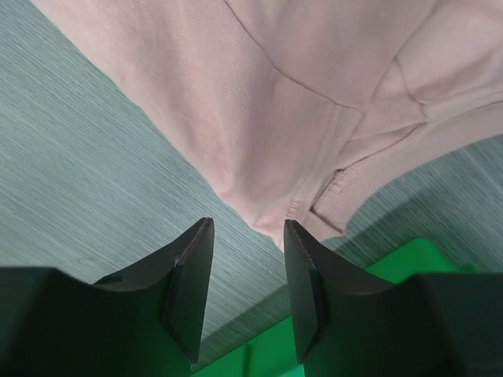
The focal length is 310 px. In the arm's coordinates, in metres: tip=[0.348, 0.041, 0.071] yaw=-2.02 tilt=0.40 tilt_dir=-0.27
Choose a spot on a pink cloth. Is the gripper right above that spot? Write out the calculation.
Pink cloth: at (301, 104)
Spot straight below the gripper: (252, 194)
Gap right in the image: about 0.025 m
Gap up in the image: about 0.050 m
Image right, in the arm's axes = (cos(yaw), sin(yaw)) = (cos(-2.02), sin(-2.02)) = (-0.434, -0.901)
Image up, in the arm's axes = (-sin(yaw), cos(yaw)) = (0.901, -0.434)
Move = gap right * image right + gap up * image up = 0.025 * (-0.434, -0.901) + 0.050 * (0.901, -0.434) = (0.034, -0.044) m
New position = tip + move = (0.348, 0.041) + (0.034, -0.044) = (0.382, -0.003) m
Distance to move = sqrt(0.034^2 + (-0.044)^2) = 0.056 m
Lined up (within 0.02 m)? 0.056 >= 0.02, so no
